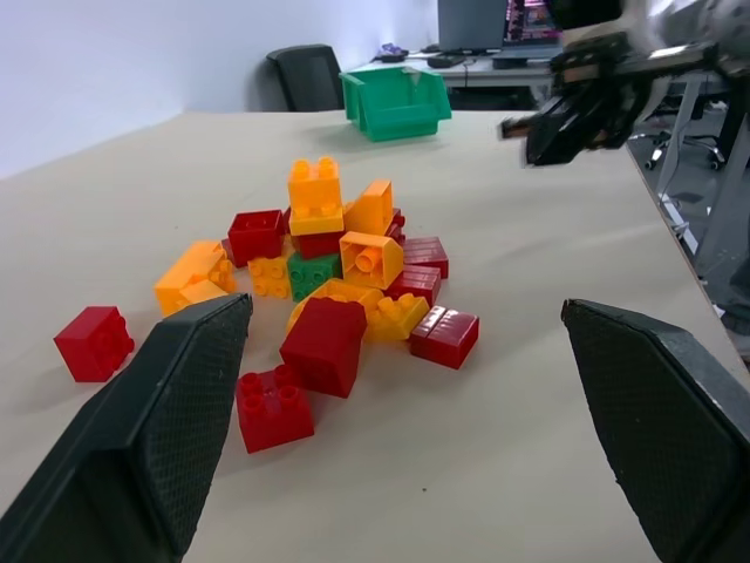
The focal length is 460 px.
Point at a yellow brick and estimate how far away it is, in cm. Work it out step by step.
Position in the image: (394, 319)
Opposite edges: (397, 302), (397, 340)
Span in pixels = 340 - 302 = 38 px
Physical span ≈ 2.1 cm
Depth = focal length · physical span / span in pixels = 460 · 2.1 / 38 = 25.4 cm
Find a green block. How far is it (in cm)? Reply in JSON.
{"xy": [308, 275], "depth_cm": 29.2}
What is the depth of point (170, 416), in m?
0.064
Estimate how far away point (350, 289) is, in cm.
26.7
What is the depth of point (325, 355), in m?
0.214
